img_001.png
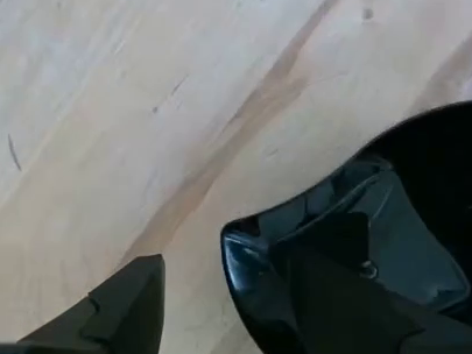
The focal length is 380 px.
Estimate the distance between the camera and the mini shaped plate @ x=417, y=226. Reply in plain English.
4.7 in.
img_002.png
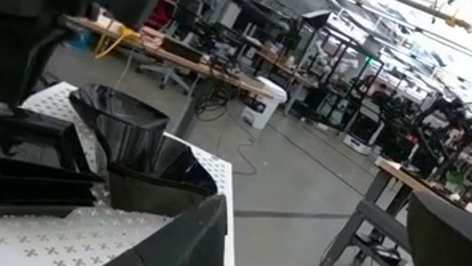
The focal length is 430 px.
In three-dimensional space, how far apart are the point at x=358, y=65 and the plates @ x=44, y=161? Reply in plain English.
Roughly 197.7 in in a straight line.
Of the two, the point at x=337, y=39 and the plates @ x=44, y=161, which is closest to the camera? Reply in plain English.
The plates @ x=44, y=161 are closer.
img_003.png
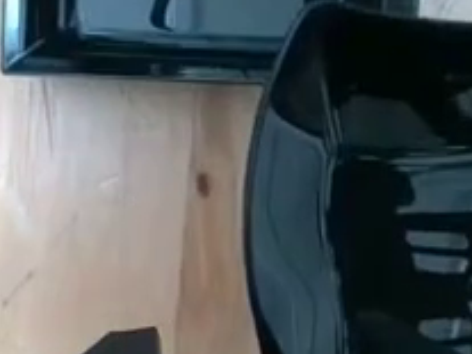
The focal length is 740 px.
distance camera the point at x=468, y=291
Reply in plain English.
4.8 in.
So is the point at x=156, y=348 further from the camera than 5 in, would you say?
No.
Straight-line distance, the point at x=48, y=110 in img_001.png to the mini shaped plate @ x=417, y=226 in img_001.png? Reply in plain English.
It's about 5.2 in.
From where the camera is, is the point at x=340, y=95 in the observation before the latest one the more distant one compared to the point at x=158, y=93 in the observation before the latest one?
Yes.
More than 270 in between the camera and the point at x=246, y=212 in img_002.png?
No.
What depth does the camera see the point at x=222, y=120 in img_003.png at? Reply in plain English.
5.2 in.
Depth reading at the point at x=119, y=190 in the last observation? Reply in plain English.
5.2 in from the camera.
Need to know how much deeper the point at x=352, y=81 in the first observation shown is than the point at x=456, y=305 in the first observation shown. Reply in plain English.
About 1.0 in.
